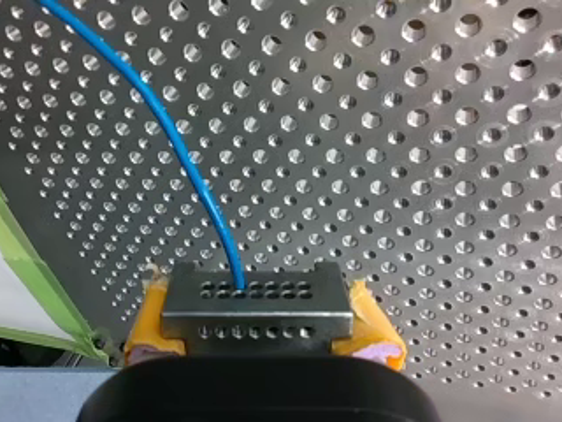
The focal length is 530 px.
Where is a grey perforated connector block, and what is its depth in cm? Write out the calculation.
Position in the image: (283, 317)
Edges: (163, 310), (350, 308)
Size in pixels = sqrt((350 - 163)**2 + (310 - 308)**2) = 187 px
Physical size ~ 4.3 cm
Depth = focal length * physical size / size in pixels = 530 * 4.3 / 187 = 12.2 cm
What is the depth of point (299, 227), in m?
0.312
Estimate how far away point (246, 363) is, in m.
0.093
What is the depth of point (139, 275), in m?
0.405
